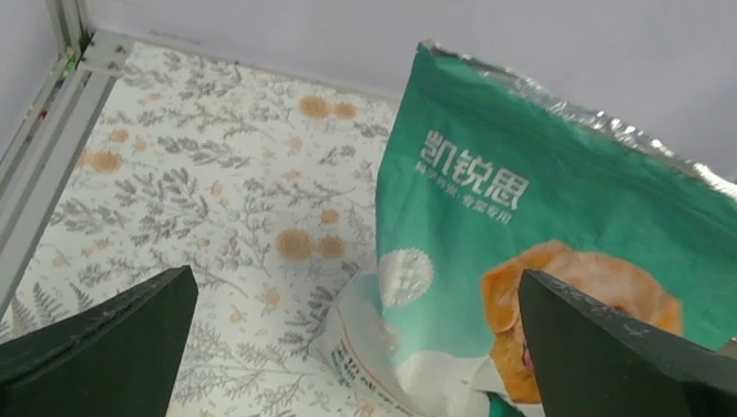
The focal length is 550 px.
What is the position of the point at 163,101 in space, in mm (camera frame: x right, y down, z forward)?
(-245, -129, 658)

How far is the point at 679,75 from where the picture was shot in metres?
0.707

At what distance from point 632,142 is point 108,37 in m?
0.658

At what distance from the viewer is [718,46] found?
2.185 feet

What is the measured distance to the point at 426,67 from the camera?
10.75 inches

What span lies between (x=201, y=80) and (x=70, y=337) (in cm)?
64.4

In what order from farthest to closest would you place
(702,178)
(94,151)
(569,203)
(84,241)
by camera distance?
(94,151)
(84,241)
(569,203)
(702,178)

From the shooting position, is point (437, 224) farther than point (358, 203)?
No

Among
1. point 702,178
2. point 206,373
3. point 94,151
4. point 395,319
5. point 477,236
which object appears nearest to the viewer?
point 702,178

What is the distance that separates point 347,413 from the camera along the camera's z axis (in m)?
0.518

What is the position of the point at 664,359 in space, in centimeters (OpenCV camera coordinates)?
(4.6, 2.3, 8.5)

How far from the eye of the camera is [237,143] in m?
0.651

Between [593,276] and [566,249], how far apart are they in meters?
0.021

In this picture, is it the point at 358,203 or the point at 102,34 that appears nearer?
the point at 358,203

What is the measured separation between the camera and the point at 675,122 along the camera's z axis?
30.58 inches

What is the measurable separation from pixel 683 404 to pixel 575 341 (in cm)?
3.7

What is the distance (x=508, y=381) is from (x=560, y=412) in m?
0.256

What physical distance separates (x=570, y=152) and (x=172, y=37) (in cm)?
59.1

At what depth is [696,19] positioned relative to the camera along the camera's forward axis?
63.7 cm

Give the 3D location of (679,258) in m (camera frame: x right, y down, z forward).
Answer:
(0.158, 0.025, 0.280)

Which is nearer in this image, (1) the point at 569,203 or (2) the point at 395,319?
(1) the point at 569,203

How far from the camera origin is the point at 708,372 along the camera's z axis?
0.080 m

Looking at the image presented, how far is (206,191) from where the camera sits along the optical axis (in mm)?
606
